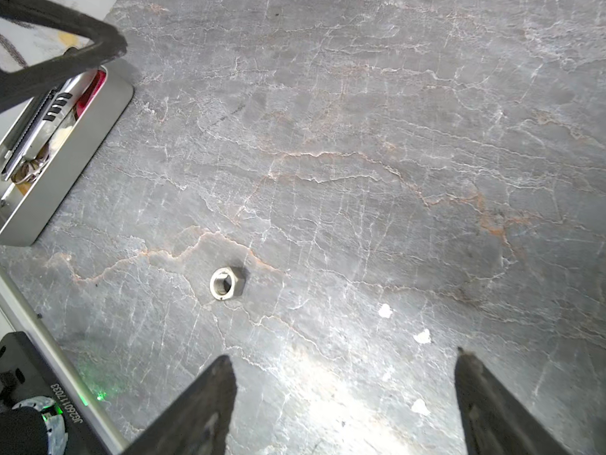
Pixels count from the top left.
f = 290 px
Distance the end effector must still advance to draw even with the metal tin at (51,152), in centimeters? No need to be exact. 24 cm
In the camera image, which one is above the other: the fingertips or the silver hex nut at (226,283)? the silver hex nut at (226,283)
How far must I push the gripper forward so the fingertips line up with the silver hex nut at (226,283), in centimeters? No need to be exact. 13 cm
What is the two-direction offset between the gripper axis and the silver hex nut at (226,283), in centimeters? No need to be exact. 10 cm left; 7 cm down
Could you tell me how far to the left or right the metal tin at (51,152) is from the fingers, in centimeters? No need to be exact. 32 cm left
